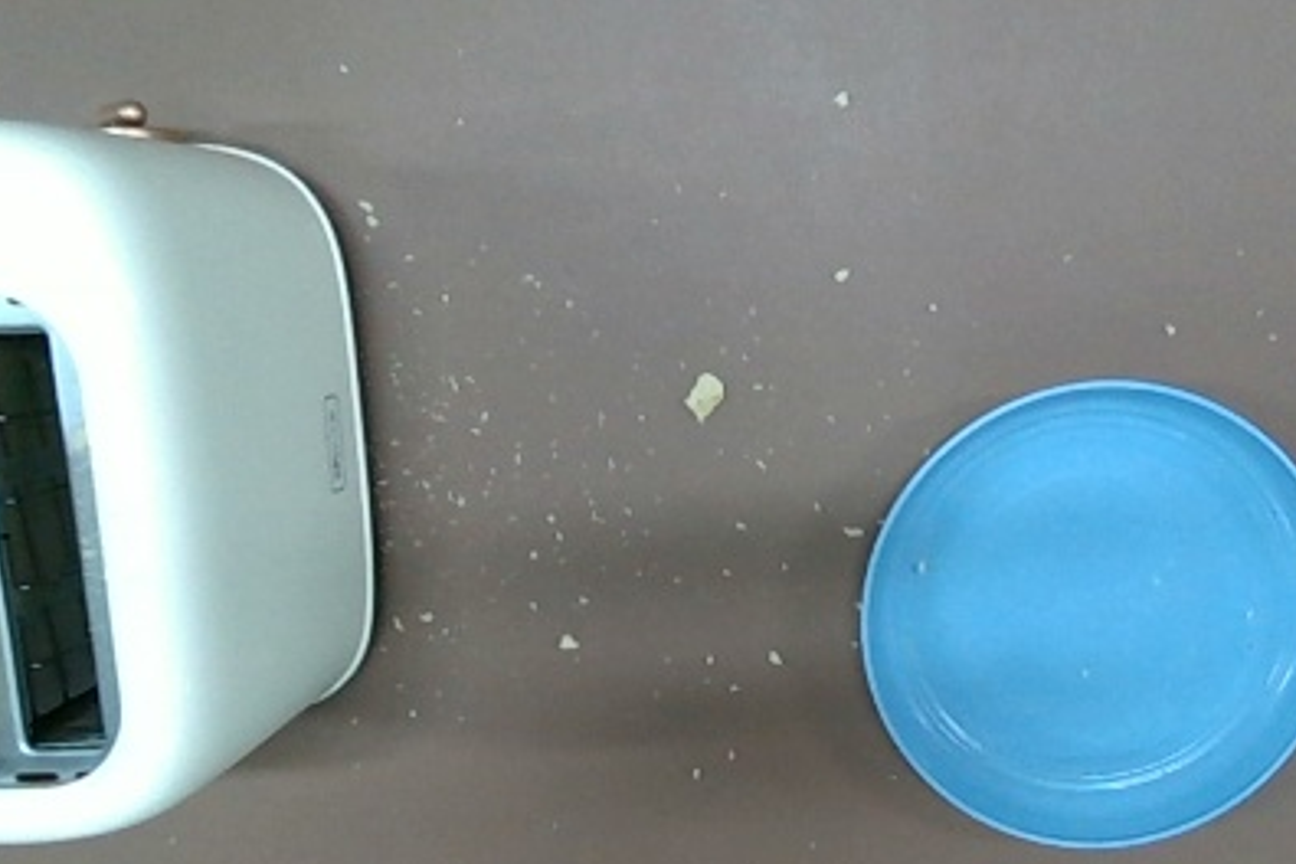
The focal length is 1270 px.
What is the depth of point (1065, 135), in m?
0.511
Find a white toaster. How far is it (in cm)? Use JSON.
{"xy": [106, 306], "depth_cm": 36.5}
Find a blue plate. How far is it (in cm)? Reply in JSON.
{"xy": [1101, 623], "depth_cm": 53.9}
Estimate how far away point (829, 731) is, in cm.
55.3
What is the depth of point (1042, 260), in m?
0.519
